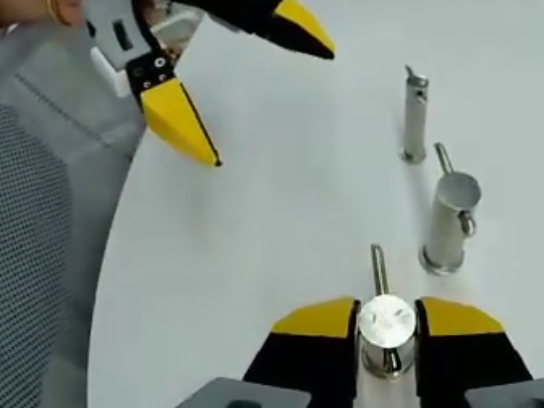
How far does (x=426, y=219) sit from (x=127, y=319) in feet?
0.659

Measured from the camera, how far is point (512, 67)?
0.246 metres

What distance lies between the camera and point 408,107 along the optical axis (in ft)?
0.605

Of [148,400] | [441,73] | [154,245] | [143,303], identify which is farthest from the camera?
[441,73]

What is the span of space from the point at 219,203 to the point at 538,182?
0.219 m

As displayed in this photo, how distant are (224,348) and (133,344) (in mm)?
64

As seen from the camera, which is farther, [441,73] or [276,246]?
[441,73]

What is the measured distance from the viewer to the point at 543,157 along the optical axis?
0.604 ft

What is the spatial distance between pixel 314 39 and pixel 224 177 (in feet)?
0.385

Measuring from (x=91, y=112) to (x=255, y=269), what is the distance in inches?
9.48

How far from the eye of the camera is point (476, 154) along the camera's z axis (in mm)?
204

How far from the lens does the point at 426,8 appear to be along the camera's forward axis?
340 millimetres

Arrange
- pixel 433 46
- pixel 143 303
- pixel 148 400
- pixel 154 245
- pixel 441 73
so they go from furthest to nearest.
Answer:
pixel 433 46
pixel 441 73
pixel 154 245
pixel 143 303
pixel 148 400

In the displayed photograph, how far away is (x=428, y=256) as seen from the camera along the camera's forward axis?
0.552ft

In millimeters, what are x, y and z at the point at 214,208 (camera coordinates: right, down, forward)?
(-40, 4, 238)

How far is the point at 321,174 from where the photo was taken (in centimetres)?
23.1

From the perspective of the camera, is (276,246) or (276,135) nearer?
(276,246)

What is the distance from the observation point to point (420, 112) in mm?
182

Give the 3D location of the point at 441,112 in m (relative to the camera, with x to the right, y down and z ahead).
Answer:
(0.129, -0.070, 0.234)

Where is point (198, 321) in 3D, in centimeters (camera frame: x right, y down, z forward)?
(-4.6, 6.9, 19.2)

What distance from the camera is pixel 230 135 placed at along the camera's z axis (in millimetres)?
279

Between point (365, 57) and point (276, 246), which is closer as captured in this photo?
point (276, 246)

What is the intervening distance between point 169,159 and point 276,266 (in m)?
0.140
